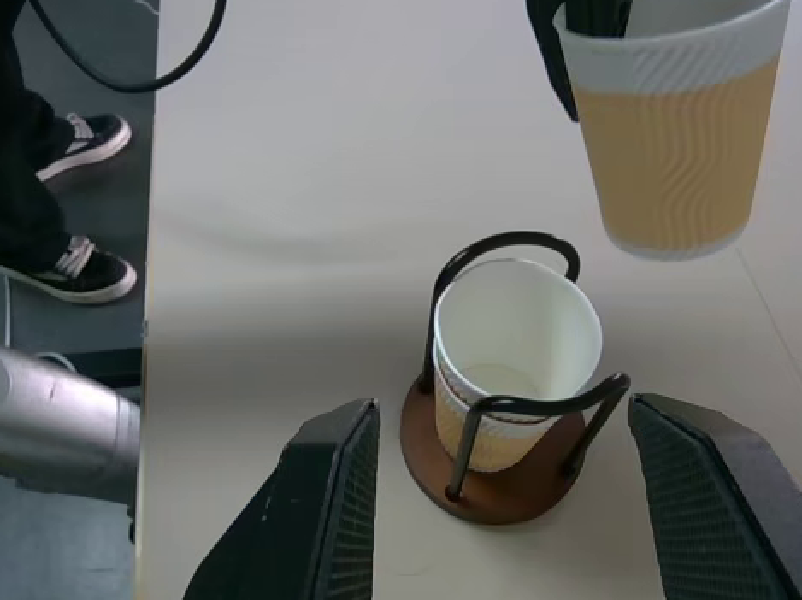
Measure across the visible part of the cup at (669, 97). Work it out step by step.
Physical span ≈ 6.8 cm
Endpoints: (570, 77), (766, 117)
Span in pixels = √((766 - 570)² + (117 - 77)²) = 200 px
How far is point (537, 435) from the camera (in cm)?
30.5
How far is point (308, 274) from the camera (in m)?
0.427
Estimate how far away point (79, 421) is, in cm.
47.8
